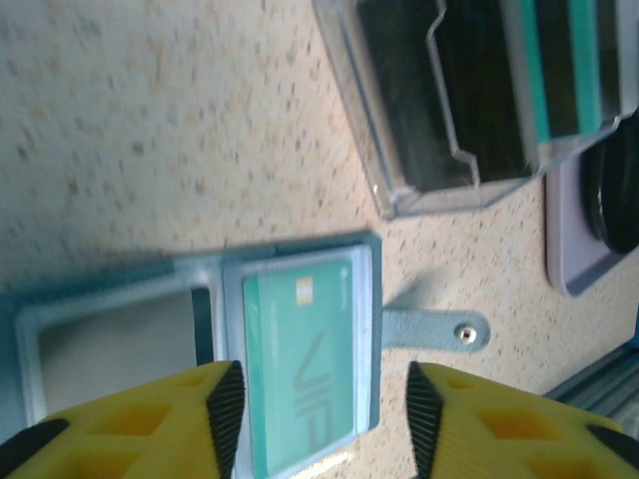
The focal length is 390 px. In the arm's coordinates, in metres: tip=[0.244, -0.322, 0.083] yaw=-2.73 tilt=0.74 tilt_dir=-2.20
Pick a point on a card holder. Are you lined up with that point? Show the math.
Card holder: at (111, 349)
Where the gripper would land, going straight down: (221, 315)
Error right in the picture ≈ -0.037 m
Error up in the picture ≈ -0.005 m
Picture right, in the arm's axes = (cos(yaw), sin(yaw)) = (cos(-2.73), sin(-2.73)) = (-0.916, -0.400)
Picture up, in the arm's axes = (-sin(yaw), cos(yaw)) = (0.400, -0.916)
Move = error right * picture right + error up * picture up = -0.037 * (-0.916, -0.400) + (-0.005) * (0.400, -0.916) = (0.032, 0.019) m
Target = tip + move = (0.244, -0.322) + (0.032, 0.019) = (0.276, -0.303) m
Distance to move = sqrt(0.032^2 + 0.019^2) = 0.037 m
Lined up (within 0.02 m)? 0.037 >= 0.02, so no
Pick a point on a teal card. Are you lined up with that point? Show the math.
Teal card: at (300, 369)
Where the gripper would land, going straight down: (221, 315)
Error right in the picture ≈ 0.033 m
Error up in the picture ≈ -0.030 m
Picture right, in the arm's axes = (cos(yaw), sin(yaw)) = (cos(-2.73), sin(-2.73)) = (-0.916, -0.400)
Picture up, in the arm's axes = (-sin(yaw), cos(yaw)) = (0.400, -0.916)
Move = error right * picture right + error up * picture up = 0.033 * (-0.916, -0.400) + (-0.030) * (0.400, -0.916) = (-0.042, 0.014) m
Target = tip + move = (0.244, -0.322) + (-0.042, 0.014) = (0.202, -0.308) m
Distance to move = sqrt((-0.042)^2 + 0.014^2) = 0.044 m
Lined up (within 0.02 m)? 0.044 >= 0.02, so no
